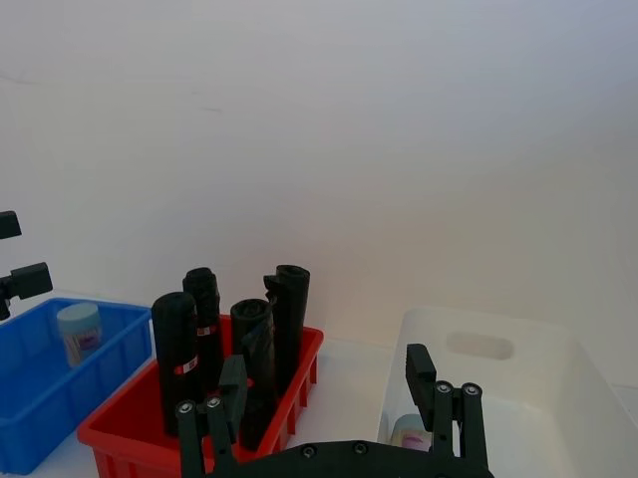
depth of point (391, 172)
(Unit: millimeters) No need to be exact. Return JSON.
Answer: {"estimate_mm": 525}
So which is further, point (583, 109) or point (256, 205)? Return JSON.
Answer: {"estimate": "point (256, 205)"}
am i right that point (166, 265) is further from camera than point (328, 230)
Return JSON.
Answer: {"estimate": true}
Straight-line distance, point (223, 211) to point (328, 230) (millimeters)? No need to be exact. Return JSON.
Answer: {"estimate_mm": 174}
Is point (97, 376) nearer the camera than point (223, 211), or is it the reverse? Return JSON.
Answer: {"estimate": "point (97, 376)"}
